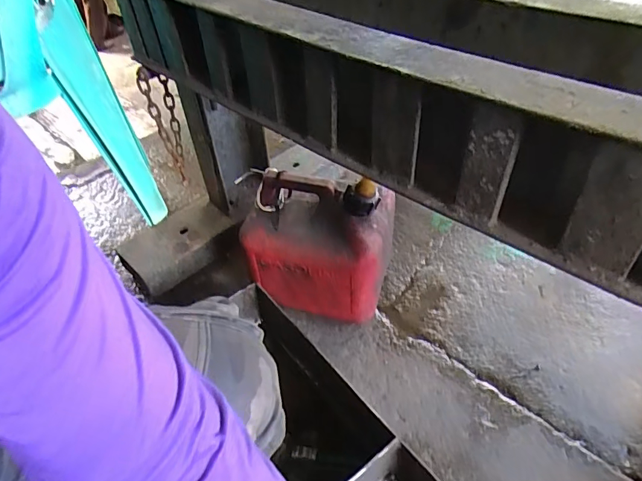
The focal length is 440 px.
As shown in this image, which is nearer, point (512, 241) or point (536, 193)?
point (512, 241)

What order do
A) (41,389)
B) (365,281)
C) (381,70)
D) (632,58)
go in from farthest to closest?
(365,281) > (632,58) > (381,70) > (41,389)

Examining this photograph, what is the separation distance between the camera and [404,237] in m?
1.002

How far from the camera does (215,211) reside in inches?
39.38

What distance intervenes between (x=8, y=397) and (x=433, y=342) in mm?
690

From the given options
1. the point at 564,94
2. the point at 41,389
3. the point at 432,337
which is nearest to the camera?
the point at 41,389

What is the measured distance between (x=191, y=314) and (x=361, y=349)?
0.453 m

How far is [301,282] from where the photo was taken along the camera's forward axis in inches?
29.97

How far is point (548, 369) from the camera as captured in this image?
73.9 centimetres

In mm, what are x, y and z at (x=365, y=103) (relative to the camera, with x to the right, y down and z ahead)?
(45, -140, 453)

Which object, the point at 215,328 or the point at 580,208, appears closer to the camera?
the point at 580,208

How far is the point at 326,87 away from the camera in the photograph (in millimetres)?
466

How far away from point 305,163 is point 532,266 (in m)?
0.564

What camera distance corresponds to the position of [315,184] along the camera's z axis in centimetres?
72.8

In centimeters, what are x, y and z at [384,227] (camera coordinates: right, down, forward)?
(10.5, -2.1, 73.2)

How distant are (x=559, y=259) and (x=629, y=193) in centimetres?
8.0

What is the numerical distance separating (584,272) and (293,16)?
1.247 feet

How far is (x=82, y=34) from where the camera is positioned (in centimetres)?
76.5

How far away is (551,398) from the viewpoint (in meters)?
0.705

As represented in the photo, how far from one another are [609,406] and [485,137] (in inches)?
22.75

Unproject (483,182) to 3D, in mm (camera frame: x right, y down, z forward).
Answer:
(138, -50, 377)

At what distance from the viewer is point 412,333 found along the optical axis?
805 mm

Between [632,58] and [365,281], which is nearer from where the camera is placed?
[632,58]
